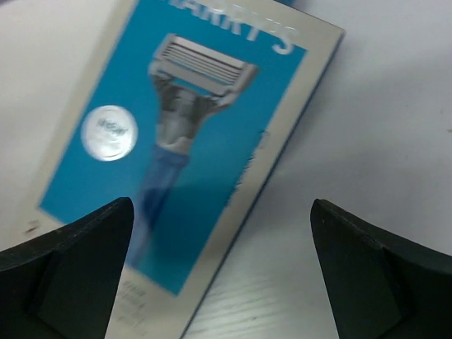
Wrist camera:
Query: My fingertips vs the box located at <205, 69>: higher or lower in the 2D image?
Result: lower
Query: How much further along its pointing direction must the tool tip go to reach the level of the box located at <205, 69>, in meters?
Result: 0.048
